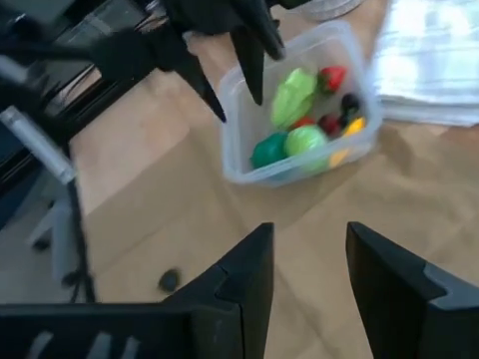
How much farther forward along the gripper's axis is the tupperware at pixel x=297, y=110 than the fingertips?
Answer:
29.6 cm
